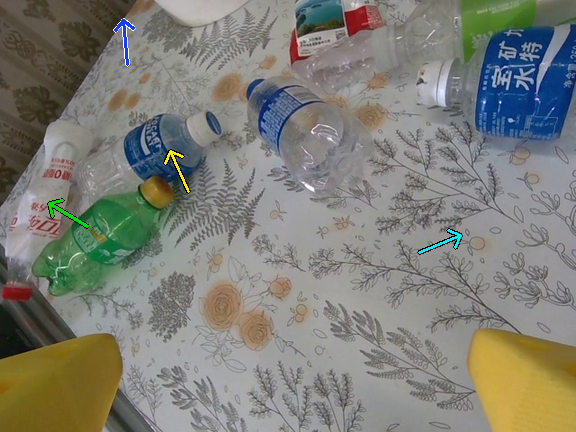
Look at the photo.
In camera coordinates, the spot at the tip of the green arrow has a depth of 434mm.
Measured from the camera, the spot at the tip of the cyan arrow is 233mm away.
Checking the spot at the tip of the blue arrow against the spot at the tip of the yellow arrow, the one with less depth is the spot at the tip of the yellow arrow.
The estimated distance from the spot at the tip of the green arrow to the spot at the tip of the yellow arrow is 217mm.
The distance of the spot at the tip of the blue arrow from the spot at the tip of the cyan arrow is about 672mm.
